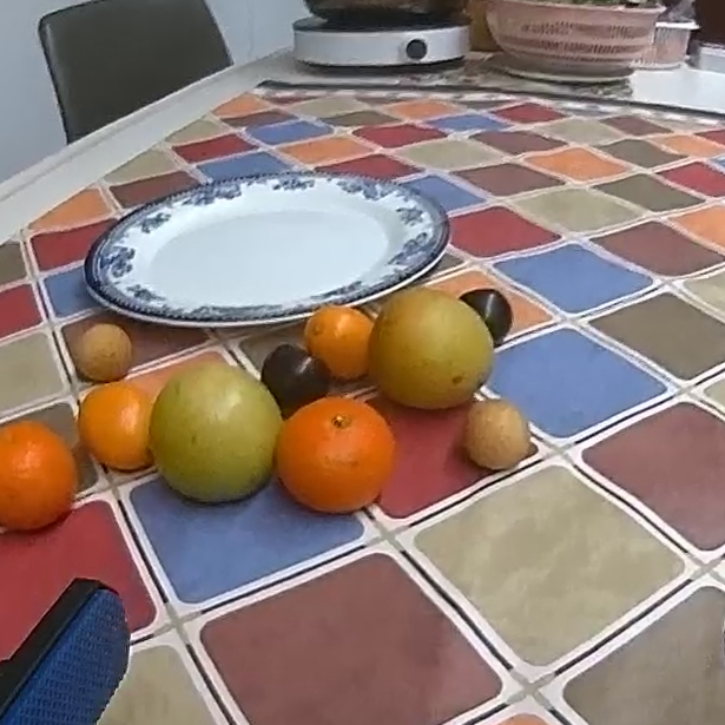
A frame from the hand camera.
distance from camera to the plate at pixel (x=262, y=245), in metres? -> Around 0.432m.
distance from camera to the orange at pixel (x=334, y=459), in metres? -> Around 0.234m.
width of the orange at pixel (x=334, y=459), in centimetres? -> Around 4.0cm across.
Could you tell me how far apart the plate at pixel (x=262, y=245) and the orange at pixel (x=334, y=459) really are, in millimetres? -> 235mm
